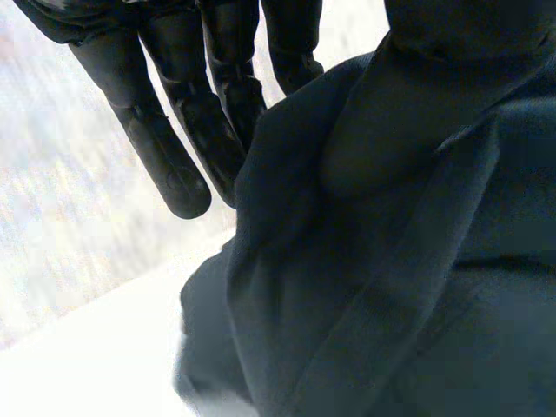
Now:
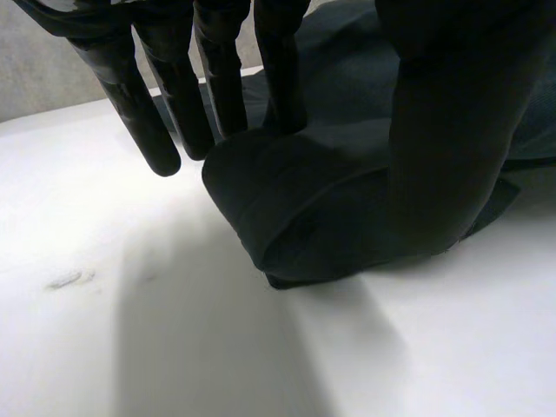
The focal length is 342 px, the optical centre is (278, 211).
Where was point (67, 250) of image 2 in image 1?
out of view
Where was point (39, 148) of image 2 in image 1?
out of view
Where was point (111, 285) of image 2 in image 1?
out of view
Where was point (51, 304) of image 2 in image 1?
out of view
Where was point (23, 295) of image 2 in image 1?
out of view
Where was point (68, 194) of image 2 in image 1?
out of view
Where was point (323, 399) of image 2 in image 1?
out of view
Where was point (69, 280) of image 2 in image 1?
out of view
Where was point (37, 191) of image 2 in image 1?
out of view
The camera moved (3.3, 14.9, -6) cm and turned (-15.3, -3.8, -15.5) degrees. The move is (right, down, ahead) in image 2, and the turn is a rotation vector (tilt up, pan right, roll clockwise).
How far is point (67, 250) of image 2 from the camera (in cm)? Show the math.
Match in image 1: out of view, so can't triangulate
Estimated depth ≈ 21.9 cm
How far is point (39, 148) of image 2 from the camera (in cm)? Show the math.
Match in image 1: out of view, so can't triangulate
Estimated depth ≈ 43.0 cm
